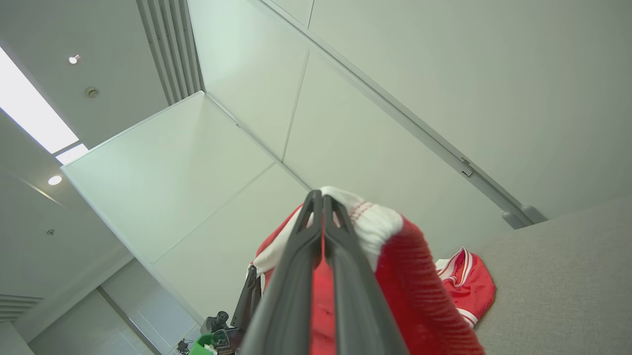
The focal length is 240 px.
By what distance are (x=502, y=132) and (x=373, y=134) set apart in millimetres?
404

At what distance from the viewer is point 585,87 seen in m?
0.489

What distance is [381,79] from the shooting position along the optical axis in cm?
78.4

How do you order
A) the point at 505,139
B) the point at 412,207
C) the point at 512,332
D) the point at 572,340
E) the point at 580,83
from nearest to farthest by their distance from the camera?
the point at 572,340
the point at 512,332
the point at 580,83
the point at 505,139
the point at 412,207

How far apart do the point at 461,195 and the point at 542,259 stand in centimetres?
48.0

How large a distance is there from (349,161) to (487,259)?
0.663m

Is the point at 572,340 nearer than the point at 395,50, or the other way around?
the point at 572,340

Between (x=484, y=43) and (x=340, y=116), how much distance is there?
0.516 meters

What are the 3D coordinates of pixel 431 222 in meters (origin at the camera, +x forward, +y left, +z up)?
(1.040, -0.496, -0.200)

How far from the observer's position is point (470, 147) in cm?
74.1

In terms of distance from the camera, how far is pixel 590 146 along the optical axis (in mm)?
544

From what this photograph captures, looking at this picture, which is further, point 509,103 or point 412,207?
point 412,207

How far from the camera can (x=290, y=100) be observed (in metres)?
1.083

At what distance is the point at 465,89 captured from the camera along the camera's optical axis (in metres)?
0.651

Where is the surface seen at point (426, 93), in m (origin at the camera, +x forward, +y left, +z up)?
(0.724, -0.332, 0.246)

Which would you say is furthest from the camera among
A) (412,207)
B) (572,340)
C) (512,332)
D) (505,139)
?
(412,207)

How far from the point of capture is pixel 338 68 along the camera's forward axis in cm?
84.5

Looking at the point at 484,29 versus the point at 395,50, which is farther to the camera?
the point at 395,50

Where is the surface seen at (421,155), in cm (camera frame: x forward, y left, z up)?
(86.5, -37.6, 7.3)

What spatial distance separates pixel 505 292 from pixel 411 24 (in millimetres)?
647

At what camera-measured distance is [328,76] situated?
887 millimetres

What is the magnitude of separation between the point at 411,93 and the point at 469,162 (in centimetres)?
29.1

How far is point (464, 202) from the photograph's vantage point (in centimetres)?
86.8
